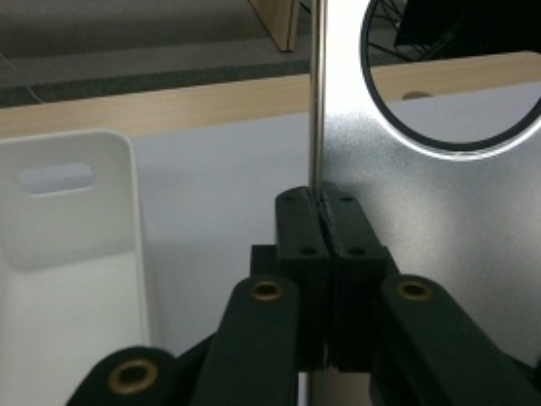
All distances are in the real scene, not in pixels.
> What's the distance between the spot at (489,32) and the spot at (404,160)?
147.2 cm.
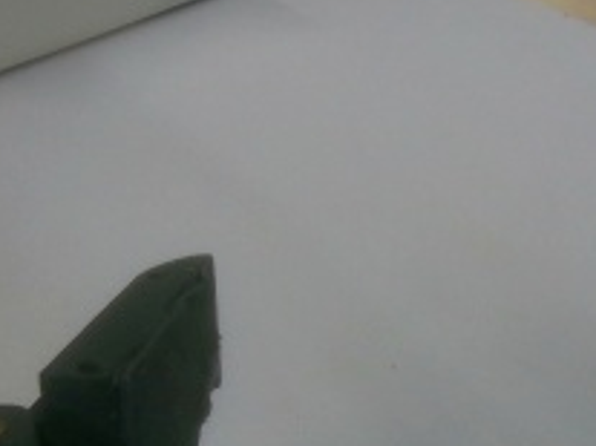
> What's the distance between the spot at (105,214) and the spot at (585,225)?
20.4 cm.
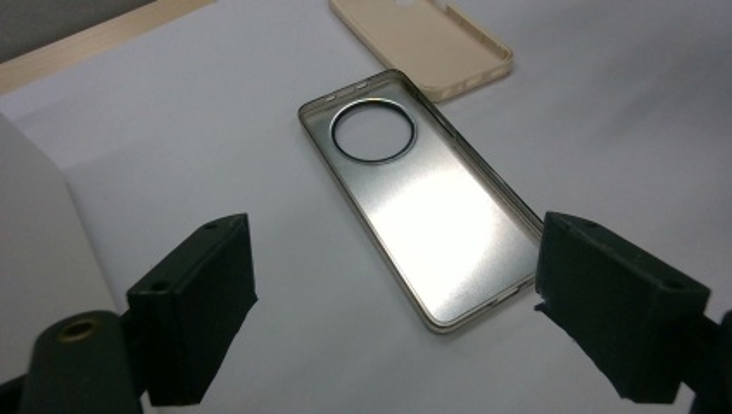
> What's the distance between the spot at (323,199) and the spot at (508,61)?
16.9 cm.
